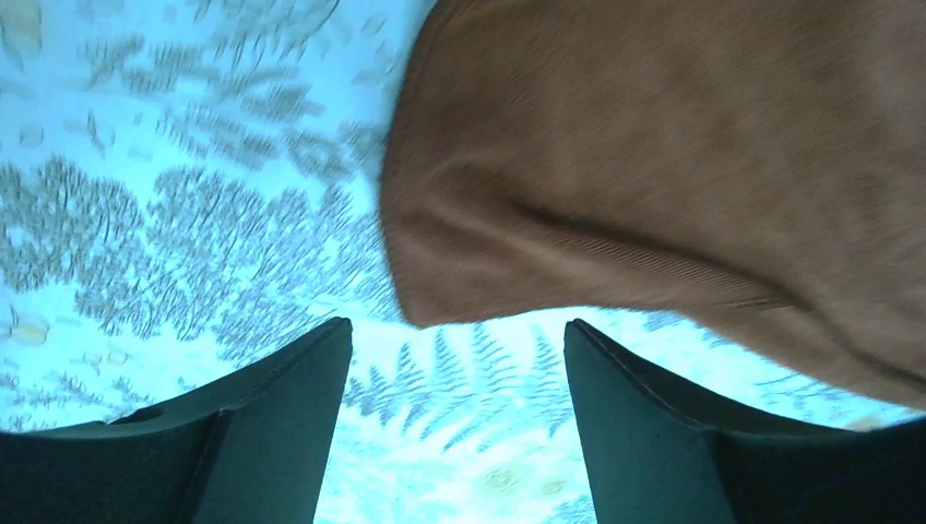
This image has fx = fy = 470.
For the soft brown terry towel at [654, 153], what's the left/right correction for the gripper? In m, please. A rough figure will do. Answer in JSON. Use signs: + is right.
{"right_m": 0.08}

Give the lateral move that would center the gripper on the white flowery table cover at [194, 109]. In m, please. A rough figure will do. Answer in JSON. Count right as positive.
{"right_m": -0.09}

Give the along-axis distance from the fingertip plane to the soft brown terry towel. In m, please. A rough figure will do. Answer in JSON.
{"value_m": 0.08}

